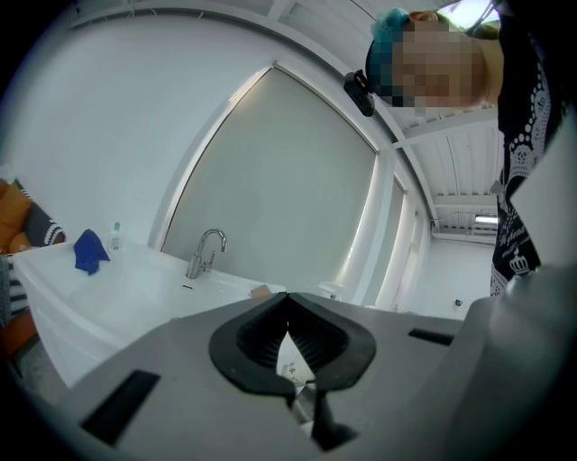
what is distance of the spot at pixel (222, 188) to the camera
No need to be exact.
~31 in

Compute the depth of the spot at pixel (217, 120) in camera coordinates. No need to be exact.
~27 in

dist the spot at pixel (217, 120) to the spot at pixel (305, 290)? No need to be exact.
~57 in

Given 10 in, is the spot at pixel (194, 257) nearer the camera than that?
Nope

